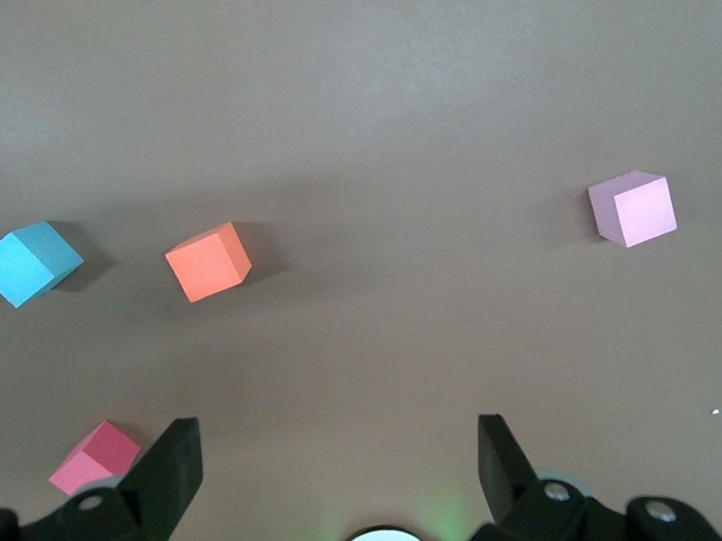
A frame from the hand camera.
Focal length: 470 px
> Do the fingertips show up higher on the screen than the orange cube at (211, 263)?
No.
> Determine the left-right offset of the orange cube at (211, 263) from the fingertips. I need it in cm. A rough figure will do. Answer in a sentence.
Measured left/right from the fingertips, the orange cube at (211, 263) sits 16 cm to the left.
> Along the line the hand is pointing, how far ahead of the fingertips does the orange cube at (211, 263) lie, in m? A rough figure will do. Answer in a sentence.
The along-axis distance from the fingertips to the orange cube at (211, 263) works out to 0.34 m.
